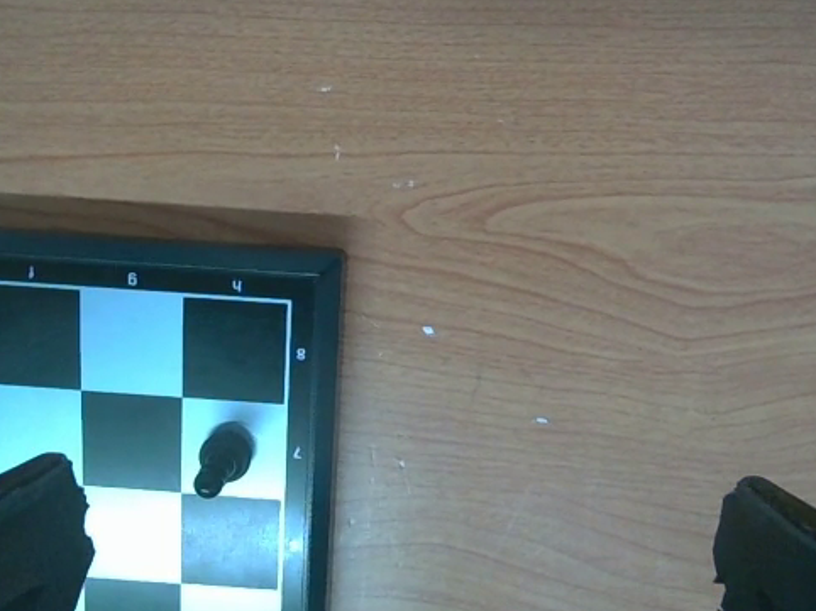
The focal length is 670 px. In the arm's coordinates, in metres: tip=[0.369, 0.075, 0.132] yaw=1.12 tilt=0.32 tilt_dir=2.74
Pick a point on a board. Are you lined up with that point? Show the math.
Board: pixel (9, 347)
Going straight down, the gripper lands at: (413, 327)
Gap right in the picture: about -0.124 m
Gap up in the picture: about -0.005 m
Picture right, in the arm's axes = (cos(yaw), sin(yaw)) = (cos(1.12), sin(1.12)) = (0.436, 0.900)
Picture up, in the arm's axes = (-sin(yaw), cos(yaw)) = (-0.900, 0.436)
Move = gap right * picture right + gap up * picture up = -0.124 * (0.436, 0.900) + (-0.005) * (-0.900, 0.436) = (-0.050, -0.114) m
Goal = tip + move = (0.369, 0.075) + (-0.050, -0.114) = (0.319, -0.039) m
Distance to move = sqrt((-0.050)^2 + (-0.114)^2) = 0.124 m
Lined up (within 0.02 m)? 0.124 >= 0.02, so no
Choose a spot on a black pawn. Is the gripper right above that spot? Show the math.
Black pawn: pixel (226, 452)
Going straight down, the gripper lands at: (413, 327)
Gap right in the picture: about -0.055 m
Gap up in the picture: about -0.035 m
Picture right, in the arm's axes = (cos(yaw), sin(yaw)) = (cos(1.12), sin(1.12)) = (0.436, 0.900)
Picture up, in the arm's axes = (-sin(yaw), cos(yaw)) = (-0.900, 0.436)
Move = gap right * picture right + gap up * picture up = -0.055 * (0.436, 0.900) + (-0.035) * (-0.900, 0.436) = (0.008, -0.065) m
Goal = tip + move = (0.369, 0.075) + (0.008, -0.065) = (0.377, 0.010) m
Distance to move = sqrt(0.008^2 + (-0.065)^2) = 0.065 m
Lined up (within 0.02 m)? 0.065 >= 0.02, so no
